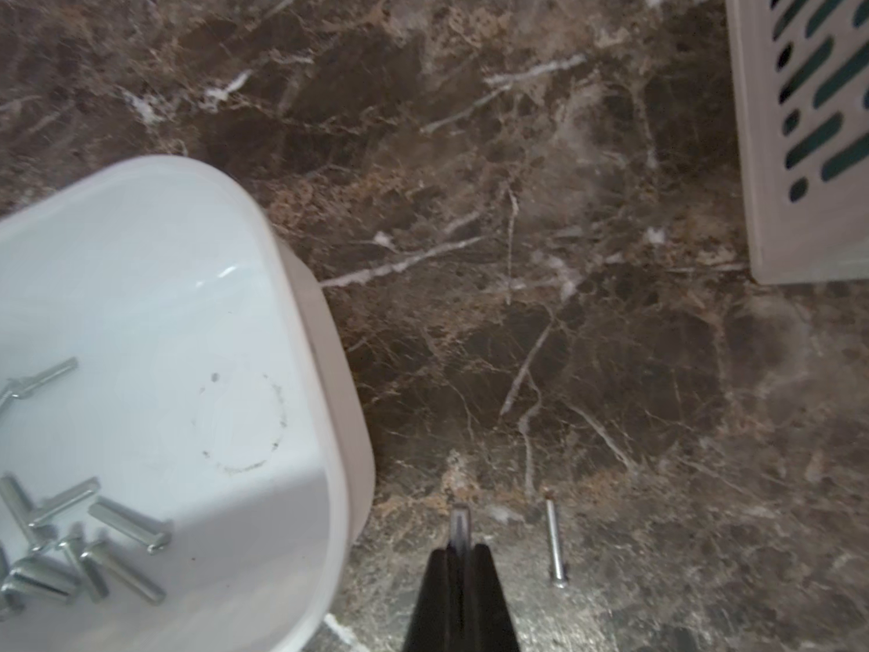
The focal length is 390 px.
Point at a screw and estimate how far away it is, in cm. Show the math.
Position in the image: (97, 550)
Edge pixels: (88, 545), (164, 597)
Apparent size = √((164 − 88)² + (597 − 545)²) = 92 px
Actual size ≈ 4.5 cm
Distance from the camera = focal length × actual size ÷ apparent size = 390 × 4.5 ÷ 92 = 19.1 cm
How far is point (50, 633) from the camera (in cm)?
19.4
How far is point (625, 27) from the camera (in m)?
0.184
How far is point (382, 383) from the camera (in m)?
0.185
